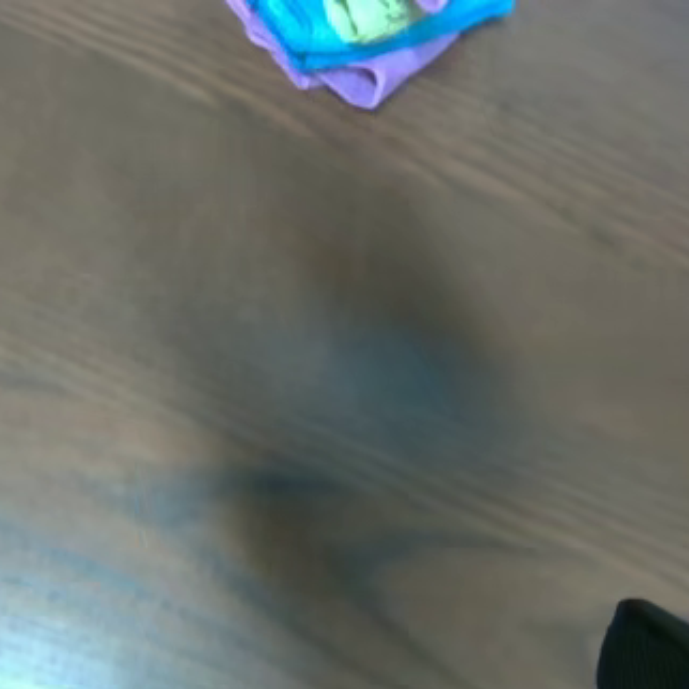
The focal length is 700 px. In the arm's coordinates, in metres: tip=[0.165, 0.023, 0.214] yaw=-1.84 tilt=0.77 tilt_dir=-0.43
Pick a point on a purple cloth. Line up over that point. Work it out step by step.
Purple cloth: at (364, 82)
Spot straight below the gripper: (193, 613)
Offset right in the image ≈ 0.079 m
Offset up in the image ≈ 0.275 m
Image right, in the arm's axes = (cos(yaw), sin(yaw)) = (cos(-1.84), sin(-1.84)) = (-0.266, -0.964)
Image up, in the arm's axes = (-sin(yaw), cos(yaw)) = (0.964, -0.266)
Move = offset right × image right + offset up × image up = 0.079 × (-0.266, -0.964) + 0.275 × (0.964, -0.266) = (0.244, -0.149) m
Target = tip + move = (0.165, 0.023) + (0.244, -0.149) = (0.409, -0.126) m
Distance to move = √(0.244² + (-0.149)²) = 0.286 m
Lined up already (within 0.02 m)? 0.286 ≥ 0.02, so no
